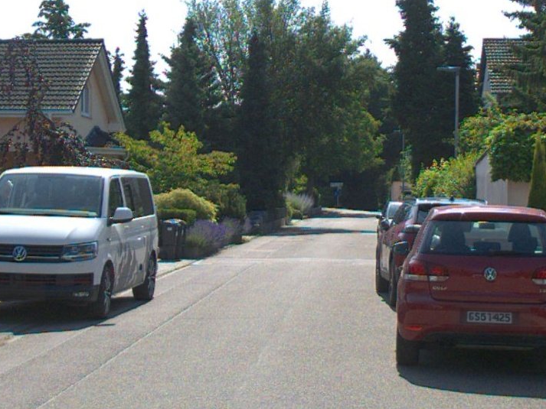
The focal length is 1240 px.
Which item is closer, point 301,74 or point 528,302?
point 528,302

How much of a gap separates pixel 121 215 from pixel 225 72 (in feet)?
152

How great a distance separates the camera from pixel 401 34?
62.7 meters

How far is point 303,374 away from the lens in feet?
36.4

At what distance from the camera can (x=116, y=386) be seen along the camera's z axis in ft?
34.4

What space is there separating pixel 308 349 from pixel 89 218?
14.8 ft

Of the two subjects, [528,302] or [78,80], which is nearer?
[528,302]

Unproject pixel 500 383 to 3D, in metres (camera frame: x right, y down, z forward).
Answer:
(2.01, 1.51, 10.90)

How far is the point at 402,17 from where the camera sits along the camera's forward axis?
62.8 metres

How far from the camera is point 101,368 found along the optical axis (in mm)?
11708

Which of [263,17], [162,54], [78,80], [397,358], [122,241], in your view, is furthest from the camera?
[263,17]

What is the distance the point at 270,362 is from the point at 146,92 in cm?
4373

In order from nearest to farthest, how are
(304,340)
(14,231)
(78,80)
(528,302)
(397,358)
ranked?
1. (528,302)
2. (397,358)
3. (304,340)
4. (14,231)
5. (78,80)

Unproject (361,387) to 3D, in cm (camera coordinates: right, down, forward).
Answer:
(74, 146, 1032)

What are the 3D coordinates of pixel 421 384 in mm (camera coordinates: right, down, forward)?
(1275, 1483, 10649)

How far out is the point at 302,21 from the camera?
60.5 m

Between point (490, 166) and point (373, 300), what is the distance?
8897 mm

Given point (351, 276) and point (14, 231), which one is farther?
point (351, 276)

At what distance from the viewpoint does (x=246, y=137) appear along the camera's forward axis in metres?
57.8

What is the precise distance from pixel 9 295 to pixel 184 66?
39.0 metres

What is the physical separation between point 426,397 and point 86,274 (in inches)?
262

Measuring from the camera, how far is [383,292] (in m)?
20.2

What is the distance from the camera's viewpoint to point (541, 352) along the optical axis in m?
11.6
